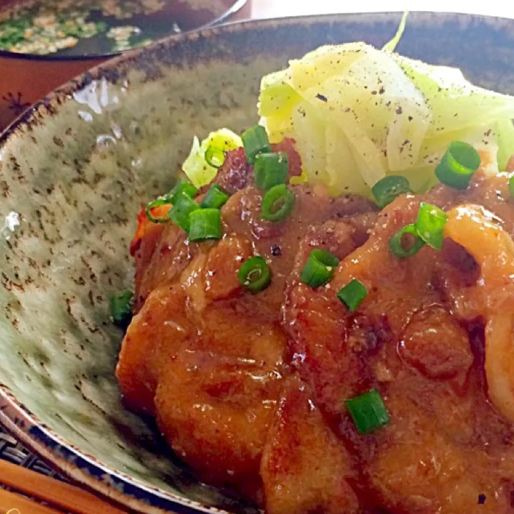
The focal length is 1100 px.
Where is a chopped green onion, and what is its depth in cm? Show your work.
Position in the image: (458, 165)
Edges: (447, 185), (470, 144)
Size in pixels = sqrt((470 - 447)**2 + (185 - 144)**2) = 47 px
Real size ~ 1.1 cm
Distance from the camera = focal length * real size / size in pixels = 1100 * 1.1 / 47 = 25.7 cm
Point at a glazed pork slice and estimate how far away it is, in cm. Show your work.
Position in the image: (220, 339)
Edges: (199, 474), (244, 188)
Size in pixels = sqrt((244 - 199)**2 + (474 - 188)**2) = 290 px
Real size ~ 7.1 cm
Distance from the camera = focal length * real size / size in pixels = 1100 * 7.1 / 290 = 26.9 cm
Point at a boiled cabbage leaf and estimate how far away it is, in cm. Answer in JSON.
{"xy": [382, 115], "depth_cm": 27.7}
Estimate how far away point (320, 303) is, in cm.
25.7
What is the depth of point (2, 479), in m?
0.282
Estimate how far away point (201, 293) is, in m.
0.269
